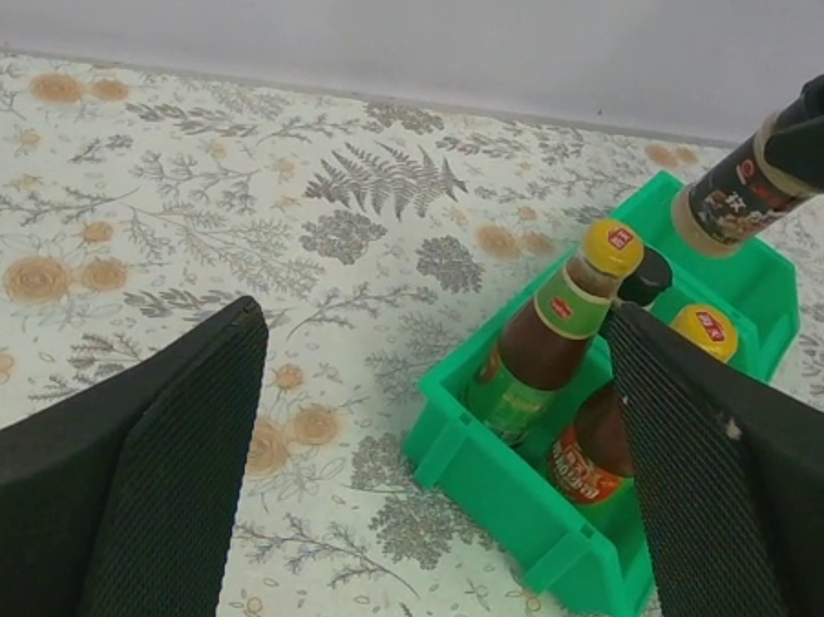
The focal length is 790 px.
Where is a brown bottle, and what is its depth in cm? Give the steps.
Location: (530, 366)
Edges: (528, 302), (586, 350)
Span in the image = √((586 - 528)² + (350 - 302)²) = 75 px
Physical span ≈ 4.3 cm
Depth = focal length × physical span / span in the image = 790 × 4.3 / 75 = 45.3 cm
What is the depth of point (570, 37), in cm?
80.6
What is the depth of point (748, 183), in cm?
33.8
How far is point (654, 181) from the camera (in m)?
0.69
